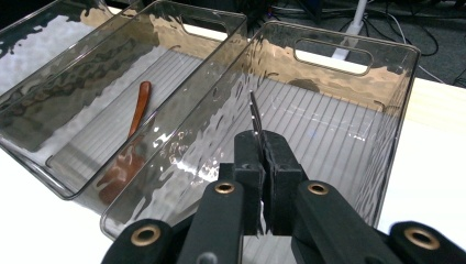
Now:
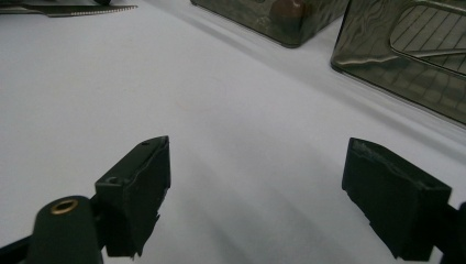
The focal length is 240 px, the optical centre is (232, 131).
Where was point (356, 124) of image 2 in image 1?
out of view
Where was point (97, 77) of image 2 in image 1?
out of view
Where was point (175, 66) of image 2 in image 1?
out of view
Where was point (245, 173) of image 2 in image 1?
out of view
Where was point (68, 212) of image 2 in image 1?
on the gripper
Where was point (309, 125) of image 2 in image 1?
out of view
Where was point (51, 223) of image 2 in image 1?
on the gripper
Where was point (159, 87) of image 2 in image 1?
out of view
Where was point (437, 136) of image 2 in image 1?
out of view
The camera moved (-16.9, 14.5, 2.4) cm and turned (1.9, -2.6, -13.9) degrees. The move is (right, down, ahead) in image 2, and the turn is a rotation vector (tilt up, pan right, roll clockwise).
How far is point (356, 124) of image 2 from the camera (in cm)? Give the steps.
Same point in image 1: out of view, so can't triangulate
Estimated depth ≈ 15.5 cm
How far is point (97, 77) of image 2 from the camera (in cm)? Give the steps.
Same point in image 1: out of view, so can't triangulate
Estimated depth ≈ 19.7 cm
